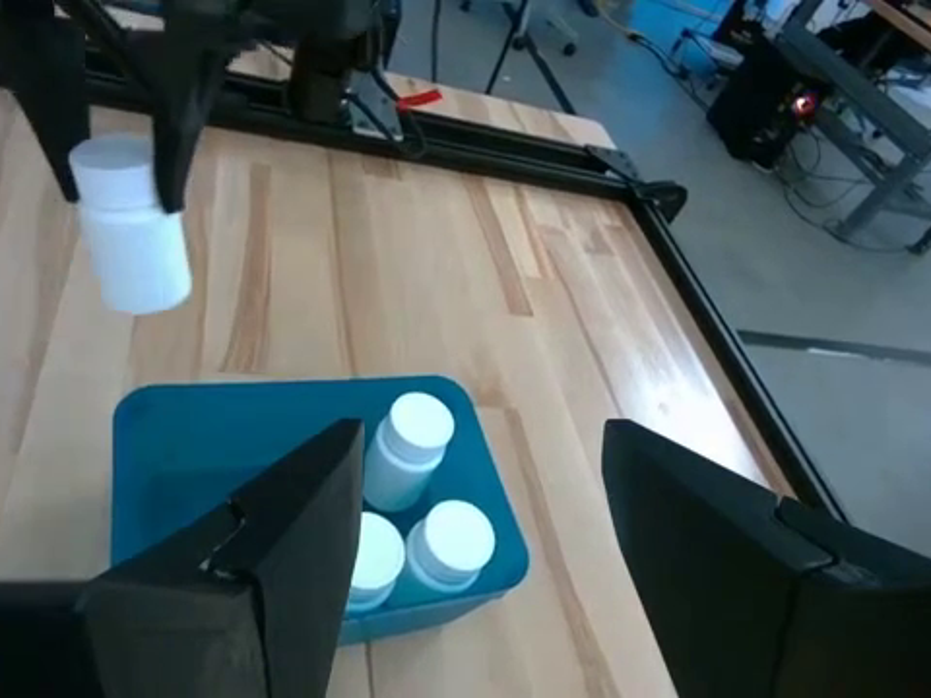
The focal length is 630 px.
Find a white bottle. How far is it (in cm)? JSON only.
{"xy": [414, 433], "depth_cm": 32.9}
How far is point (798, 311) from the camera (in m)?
2.515
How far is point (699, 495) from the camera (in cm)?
7.7
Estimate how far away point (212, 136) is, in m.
0.558
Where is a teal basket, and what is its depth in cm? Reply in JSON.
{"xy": [202, 435], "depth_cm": 33.6}
